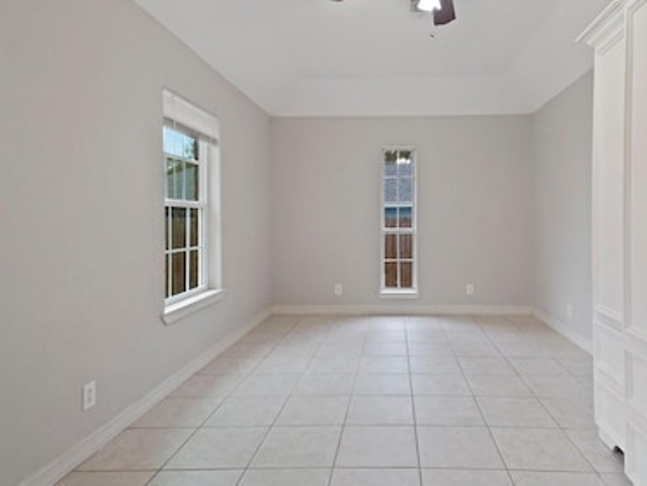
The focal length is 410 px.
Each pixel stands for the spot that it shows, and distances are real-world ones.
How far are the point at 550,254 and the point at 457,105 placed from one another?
6.57 ft

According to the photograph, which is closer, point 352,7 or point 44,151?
point 44,151

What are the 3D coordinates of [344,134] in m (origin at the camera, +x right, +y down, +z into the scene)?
(0.30, -1.33, 4.97)

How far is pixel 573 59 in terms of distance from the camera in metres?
3.11

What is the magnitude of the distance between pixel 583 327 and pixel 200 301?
10.6ft

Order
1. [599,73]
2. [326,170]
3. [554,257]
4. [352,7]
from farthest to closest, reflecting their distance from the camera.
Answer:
[326,170], [554,257], [352,7], [599,73]

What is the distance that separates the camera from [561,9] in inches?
107

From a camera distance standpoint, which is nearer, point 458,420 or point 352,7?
point 458,420

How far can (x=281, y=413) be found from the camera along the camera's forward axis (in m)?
2.58

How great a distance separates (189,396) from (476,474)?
186 cm

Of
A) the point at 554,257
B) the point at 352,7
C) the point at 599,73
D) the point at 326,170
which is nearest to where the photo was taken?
the point at 599,73

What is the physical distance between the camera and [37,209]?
1931 mm

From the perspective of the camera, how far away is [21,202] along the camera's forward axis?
1.86m

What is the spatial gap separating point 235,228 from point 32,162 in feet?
7.56

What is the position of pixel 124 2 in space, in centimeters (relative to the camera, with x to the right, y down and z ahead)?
(-105, -132, 238)

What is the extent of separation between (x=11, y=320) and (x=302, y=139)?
371 cm

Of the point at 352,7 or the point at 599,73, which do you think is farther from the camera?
the point at 352,7

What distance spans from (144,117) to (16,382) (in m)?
1.52

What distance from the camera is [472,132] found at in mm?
4662

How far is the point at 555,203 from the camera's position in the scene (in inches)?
154

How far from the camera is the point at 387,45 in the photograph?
3652 millimetres

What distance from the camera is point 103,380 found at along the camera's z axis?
7.74 feet

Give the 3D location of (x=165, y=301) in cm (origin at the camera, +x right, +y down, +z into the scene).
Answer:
(-101, 37, 300)
